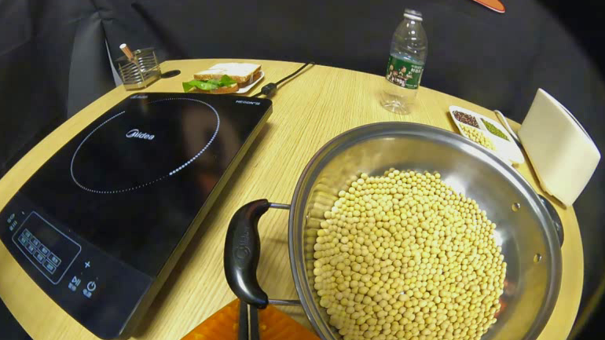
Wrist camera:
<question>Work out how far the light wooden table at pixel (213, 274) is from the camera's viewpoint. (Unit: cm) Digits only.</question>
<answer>18.8</answer>
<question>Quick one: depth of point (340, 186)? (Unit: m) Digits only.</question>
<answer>0.250</answer>
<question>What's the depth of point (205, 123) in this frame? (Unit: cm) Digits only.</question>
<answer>27.2</answer>
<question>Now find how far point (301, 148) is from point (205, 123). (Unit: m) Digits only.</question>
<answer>0.128</answer>
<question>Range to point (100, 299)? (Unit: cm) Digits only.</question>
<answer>11.0</answer>
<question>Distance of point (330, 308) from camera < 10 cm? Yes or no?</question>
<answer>No</answer>
